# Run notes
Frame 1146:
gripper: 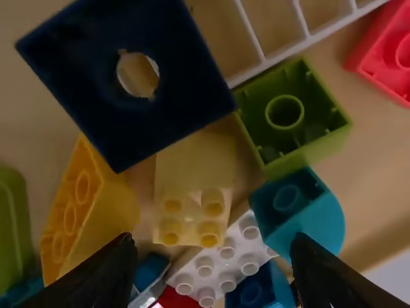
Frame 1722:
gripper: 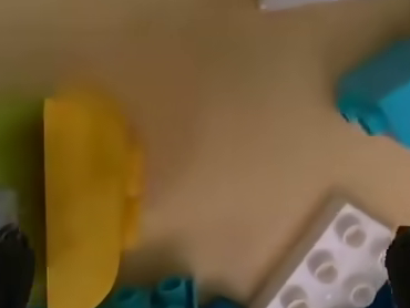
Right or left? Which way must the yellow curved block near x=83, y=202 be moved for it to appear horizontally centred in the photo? right
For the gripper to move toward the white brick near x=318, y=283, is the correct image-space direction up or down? down
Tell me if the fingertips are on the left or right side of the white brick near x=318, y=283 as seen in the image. left
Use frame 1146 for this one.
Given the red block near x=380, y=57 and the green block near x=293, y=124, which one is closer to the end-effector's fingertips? the green block
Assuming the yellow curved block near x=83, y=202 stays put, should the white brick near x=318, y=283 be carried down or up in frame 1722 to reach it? up
